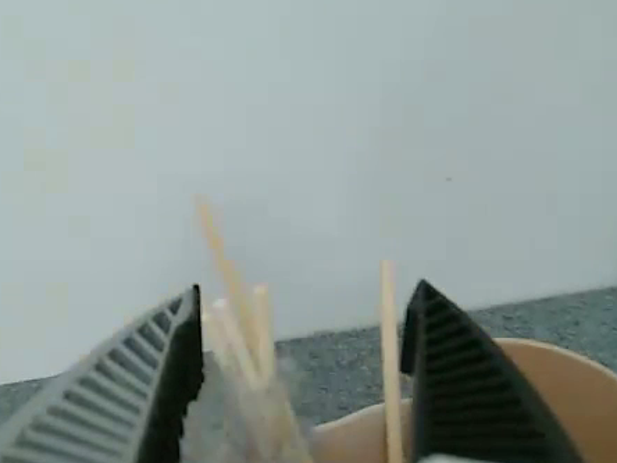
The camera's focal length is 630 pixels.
Q: Depth of the spot at (535,52) from the viewer? Answer in a sentence.
A: Looking through the camera, the spot at (535,52) is about 412 mm away.
Q: Depth of the spot at (360,56) from the viewer? Answer in a sentence.
A: Looking through the camera, the spot at (360,56) is about 383 mm away.
Q: Depth of the spot at (186,174) from the viewer? Answer in a sentence.
A: Looking through the camera, the spot at (186,174) is about 408 mm away.
Q: Depth of the spot at (274,49) from the viewer? Answer in a sentence.
A: Looking through the camera, the spot at (274,49) is about 365 mm away.
Q: Depth of the spot at (341,118) from the viewer? Answer in a sentence.
A: Looking through the camera, the spot at (341,118) is about 410 mm away.
Q: Depth of the spot at (167,181) from the viewer? Answer in a sentence.
A: Looking through the camera, the spot at (167,181) is about 407 mm away.
